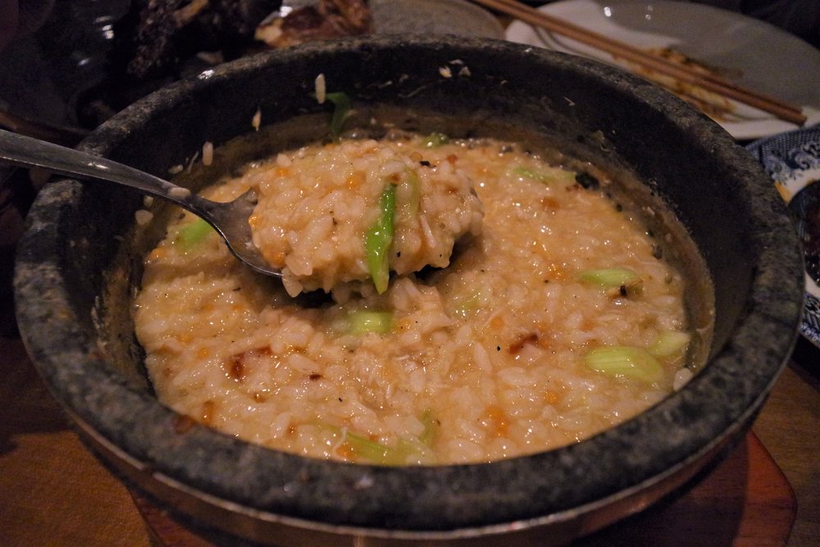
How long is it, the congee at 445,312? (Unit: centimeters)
15.1 centimeters end to end.
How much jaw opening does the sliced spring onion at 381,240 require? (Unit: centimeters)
The sliced spring onion at 381,240: about 0.7 centimeters.
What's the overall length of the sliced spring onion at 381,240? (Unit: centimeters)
That's around 2.8 centimeters.
